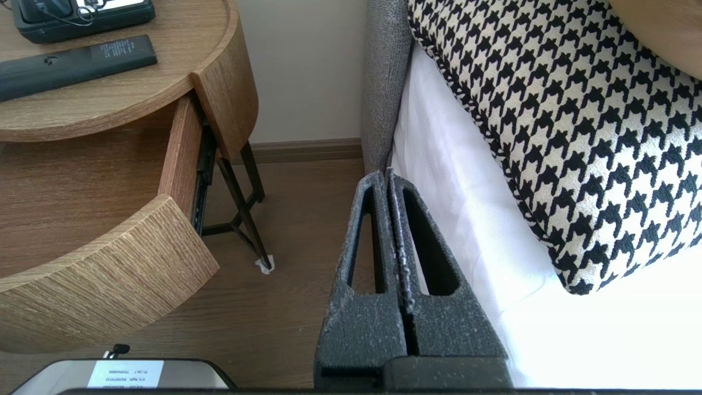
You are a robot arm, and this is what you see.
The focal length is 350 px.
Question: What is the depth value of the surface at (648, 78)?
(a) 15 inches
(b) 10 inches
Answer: b

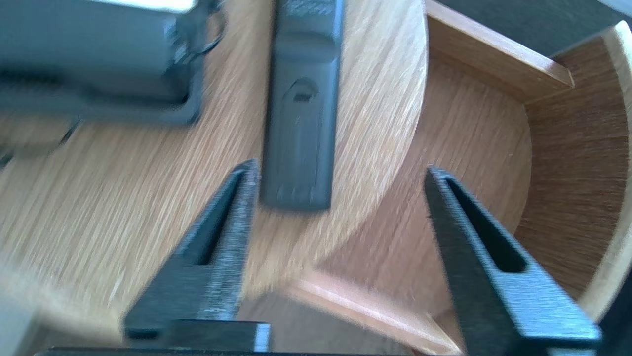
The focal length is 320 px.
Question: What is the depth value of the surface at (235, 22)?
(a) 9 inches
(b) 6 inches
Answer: a

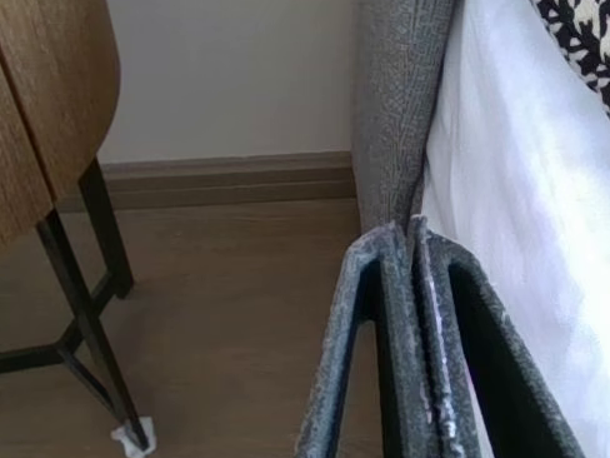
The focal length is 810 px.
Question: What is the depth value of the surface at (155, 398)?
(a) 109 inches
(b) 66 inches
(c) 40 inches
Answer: c

